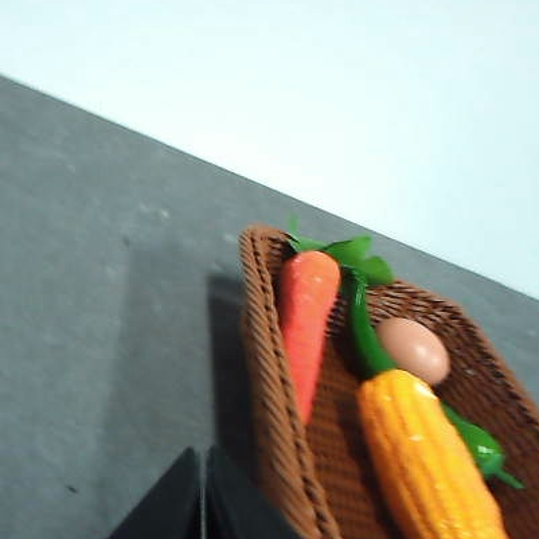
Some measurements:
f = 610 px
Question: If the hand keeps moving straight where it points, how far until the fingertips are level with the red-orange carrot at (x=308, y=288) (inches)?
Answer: 10.6 inches ahead.

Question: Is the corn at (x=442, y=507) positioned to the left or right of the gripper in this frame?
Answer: Right, that's it.

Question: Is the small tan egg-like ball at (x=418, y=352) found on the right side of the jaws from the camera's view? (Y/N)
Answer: Y

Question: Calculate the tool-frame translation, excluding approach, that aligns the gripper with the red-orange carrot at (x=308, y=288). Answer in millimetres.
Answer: The sideways and vertical offset from the gripper's axis to the red-orange carrot at (x=308, y=288) is 66 millimetres to the right and 49 millimetres down.

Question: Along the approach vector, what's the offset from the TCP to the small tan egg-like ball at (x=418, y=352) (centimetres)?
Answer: 28.5 centimetres or so.

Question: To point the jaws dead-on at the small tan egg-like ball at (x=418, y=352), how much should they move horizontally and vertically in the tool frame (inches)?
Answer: You'd move 5.8 inches to the right and 4.0 inches down.

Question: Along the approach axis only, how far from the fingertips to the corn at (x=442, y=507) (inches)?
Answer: The corn at (x=442, y=507): 5.0 inches.

